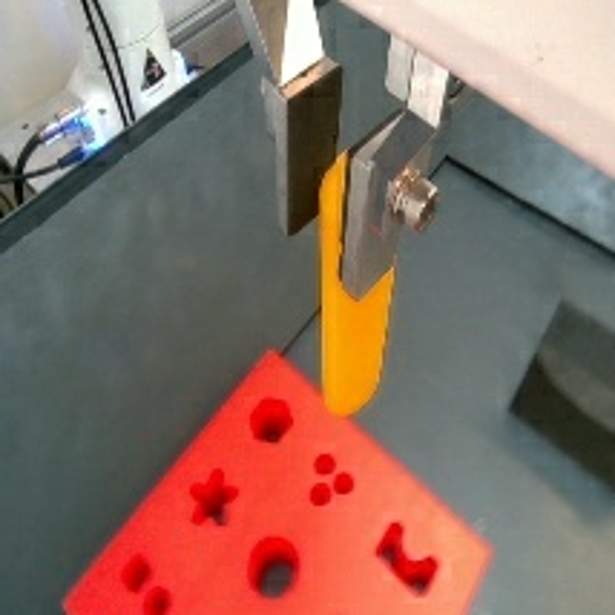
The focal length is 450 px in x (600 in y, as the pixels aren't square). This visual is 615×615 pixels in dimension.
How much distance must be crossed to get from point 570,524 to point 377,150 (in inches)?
15.61

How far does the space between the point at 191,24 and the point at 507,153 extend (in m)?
0.625

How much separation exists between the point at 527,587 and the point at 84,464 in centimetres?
38.0

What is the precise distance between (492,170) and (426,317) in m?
0.208

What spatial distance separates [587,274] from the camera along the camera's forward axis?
0.535 metres

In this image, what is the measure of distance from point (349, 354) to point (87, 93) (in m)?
0.539

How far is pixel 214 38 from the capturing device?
0.865 m

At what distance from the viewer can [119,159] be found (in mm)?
401

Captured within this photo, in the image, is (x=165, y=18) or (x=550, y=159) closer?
(x=550, y=159)

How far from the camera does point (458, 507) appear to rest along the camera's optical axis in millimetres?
403

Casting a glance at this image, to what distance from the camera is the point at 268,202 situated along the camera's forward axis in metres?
0.481

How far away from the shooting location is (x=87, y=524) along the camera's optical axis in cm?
37.4

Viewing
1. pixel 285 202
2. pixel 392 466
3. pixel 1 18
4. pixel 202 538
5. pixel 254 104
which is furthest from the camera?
pixel 1 18

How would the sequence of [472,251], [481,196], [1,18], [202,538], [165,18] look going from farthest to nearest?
[165,18], [1,18], [481,196], [472,251], [202,538]

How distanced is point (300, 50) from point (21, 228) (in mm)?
336

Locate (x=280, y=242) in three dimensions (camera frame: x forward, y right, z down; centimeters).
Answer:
(48.7, -2.9, -5.2)

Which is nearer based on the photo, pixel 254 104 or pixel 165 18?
pixel 254 104

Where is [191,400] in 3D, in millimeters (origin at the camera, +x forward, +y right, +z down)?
(428, -111, 67)

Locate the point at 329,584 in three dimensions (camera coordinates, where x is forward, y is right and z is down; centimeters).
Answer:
(32.7, 1.6, 15.4)

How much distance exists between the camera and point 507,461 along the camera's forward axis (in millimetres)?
424

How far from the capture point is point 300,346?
496 mm

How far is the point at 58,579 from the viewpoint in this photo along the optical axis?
0.360m
